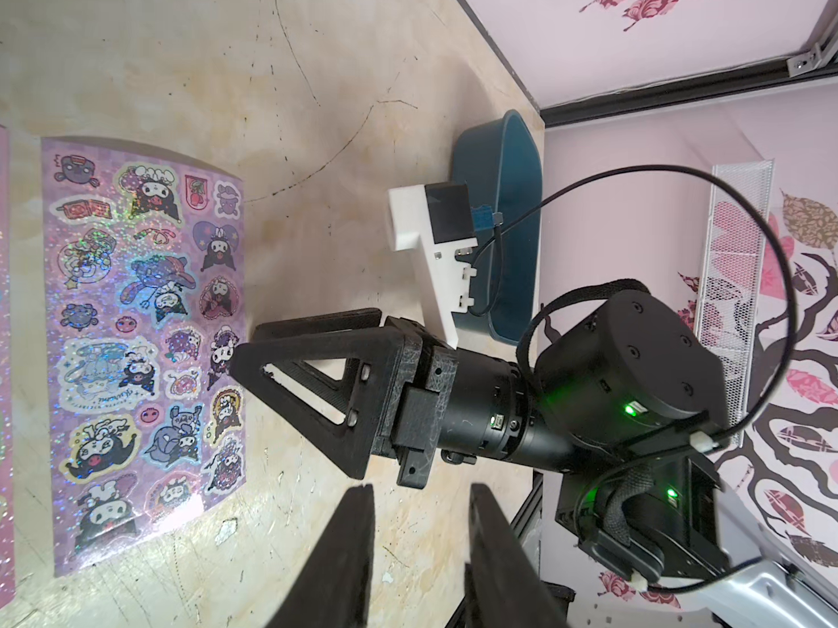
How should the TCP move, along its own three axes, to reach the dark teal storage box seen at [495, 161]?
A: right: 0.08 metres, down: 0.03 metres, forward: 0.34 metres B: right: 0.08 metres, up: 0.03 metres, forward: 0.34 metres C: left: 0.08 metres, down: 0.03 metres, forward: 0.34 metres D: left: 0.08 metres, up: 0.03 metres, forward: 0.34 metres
B

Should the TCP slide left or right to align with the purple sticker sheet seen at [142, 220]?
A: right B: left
B

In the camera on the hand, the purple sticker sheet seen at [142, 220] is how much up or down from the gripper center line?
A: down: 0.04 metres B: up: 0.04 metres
B

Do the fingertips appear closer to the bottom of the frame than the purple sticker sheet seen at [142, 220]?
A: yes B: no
A

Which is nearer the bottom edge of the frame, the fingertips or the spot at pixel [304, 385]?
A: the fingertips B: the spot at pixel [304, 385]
A

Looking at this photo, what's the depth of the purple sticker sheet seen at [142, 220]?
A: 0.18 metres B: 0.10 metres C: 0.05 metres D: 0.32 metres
A

